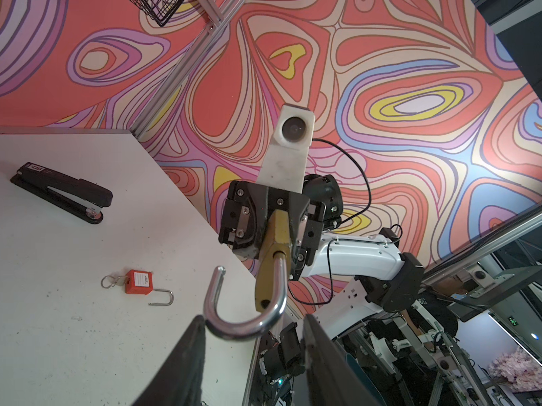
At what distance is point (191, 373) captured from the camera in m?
0.076

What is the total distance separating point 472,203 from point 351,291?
0.546 m

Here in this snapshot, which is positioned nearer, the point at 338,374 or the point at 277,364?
the point at 338,374

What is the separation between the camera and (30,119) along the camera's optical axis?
1.529 feet

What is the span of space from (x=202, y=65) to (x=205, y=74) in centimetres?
2.8

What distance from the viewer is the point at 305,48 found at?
68.5 cm

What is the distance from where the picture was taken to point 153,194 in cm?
65.5

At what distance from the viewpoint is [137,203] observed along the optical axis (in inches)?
22.89

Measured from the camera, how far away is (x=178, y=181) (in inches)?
33.19

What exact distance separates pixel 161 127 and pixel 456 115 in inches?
36.66

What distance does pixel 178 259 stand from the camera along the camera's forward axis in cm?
58.2

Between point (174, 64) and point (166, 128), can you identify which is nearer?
point (174, 64)

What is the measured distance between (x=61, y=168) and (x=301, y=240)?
551 mm

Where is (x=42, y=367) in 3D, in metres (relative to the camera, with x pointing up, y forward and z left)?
(-0.201, 0.278, 0.300)

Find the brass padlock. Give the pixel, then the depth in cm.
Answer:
(273, 239), 13.2 cm

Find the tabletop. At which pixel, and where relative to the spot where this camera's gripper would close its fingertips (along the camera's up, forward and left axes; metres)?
(32, 334), offset (-0.117, 0.192, 0.316)

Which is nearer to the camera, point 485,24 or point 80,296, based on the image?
point 80,296

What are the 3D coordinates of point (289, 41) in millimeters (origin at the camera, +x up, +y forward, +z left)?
(456, 686, -53)

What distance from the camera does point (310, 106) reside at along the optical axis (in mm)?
721
